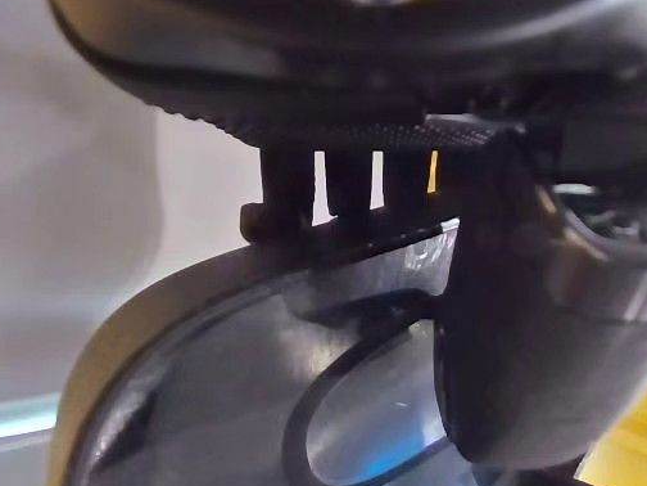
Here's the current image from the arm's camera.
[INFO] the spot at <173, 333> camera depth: 7.4 cm.
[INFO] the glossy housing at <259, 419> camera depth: 9.0 cm.
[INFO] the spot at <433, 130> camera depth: 6.6 cm.
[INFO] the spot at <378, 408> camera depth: 10.9 cm.
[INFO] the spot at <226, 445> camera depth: 8.7 cm.
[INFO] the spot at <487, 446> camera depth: 7.5 cm.
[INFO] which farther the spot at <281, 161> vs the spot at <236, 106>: The spot at <281, 161>.
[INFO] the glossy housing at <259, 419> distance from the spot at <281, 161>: 6.1 cm.
